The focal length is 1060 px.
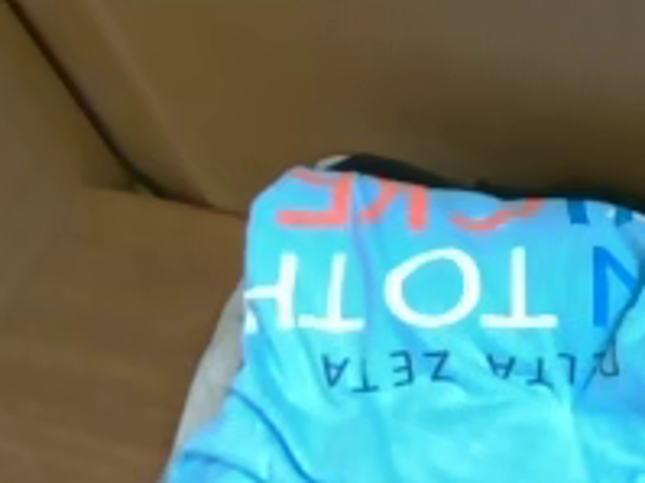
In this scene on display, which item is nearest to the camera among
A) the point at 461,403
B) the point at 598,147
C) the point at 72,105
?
the point at 461,403

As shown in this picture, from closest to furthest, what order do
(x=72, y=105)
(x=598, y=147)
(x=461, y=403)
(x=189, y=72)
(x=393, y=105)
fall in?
(x=461, y=403), (x=598, y=147), (x=393, y=105), (x=189, y=72), (x=72, y=105)

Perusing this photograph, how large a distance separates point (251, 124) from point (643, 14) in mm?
245

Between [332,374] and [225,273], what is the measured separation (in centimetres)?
23.9

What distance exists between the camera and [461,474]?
1.284ft

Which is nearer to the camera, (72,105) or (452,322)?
(452,322)

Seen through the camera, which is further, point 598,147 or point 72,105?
point 72,105

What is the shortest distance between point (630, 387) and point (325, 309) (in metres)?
0.128

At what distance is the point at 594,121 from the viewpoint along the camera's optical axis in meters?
0.455

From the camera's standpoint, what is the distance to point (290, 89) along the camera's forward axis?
1.725 ft

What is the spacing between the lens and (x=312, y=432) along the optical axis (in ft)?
1.368

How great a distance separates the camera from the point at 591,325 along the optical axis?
0.406m

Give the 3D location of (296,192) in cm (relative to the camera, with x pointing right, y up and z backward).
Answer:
(-0.9, 2.0, -46.0)

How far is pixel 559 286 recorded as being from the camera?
41.0cm

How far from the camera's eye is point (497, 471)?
39.1 cm

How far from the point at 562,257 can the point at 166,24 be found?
225 millimetres

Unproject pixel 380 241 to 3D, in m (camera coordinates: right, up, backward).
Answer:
(0.025, 0.000, -0.437)

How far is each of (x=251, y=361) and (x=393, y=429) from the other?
68mm

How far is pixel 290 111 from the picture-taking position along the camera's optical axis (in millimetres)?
545

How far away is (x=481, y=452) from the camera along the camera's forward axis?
0.396 m

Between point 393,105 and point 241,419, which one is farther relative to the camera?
point 393,105

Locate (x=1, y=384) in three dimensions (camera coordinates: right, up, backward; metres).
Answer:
(-0.181, -0.083, -0.644)

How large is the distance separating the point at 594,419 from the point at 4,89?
0.397 m
